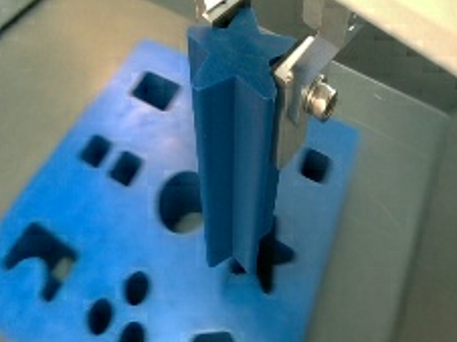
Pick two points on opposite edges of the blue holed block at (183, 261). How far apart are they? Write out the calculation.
Real size ~ 23.4 cm
Edge pixels: (23, 192), (309, 316)
Size in pixels = sqrt((309 - 23)**2 + (316 - 192)**2) = 312 px
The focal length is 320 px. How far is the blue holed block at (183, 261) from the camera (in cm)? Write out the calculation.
Depth = focal length * real size / size in pixels = 320 * 23.4 / 312 = 24.0 cm
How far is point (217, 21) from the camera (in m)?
0.126
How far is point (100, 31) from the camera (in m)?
0.429
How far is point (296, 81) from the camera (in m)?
0.108
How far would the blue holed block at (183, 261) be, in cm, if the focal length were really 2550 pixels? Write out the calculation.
Depth = focal length * real size / size in pixels = 2550 * 23.4 / 312 = 191.2 cm
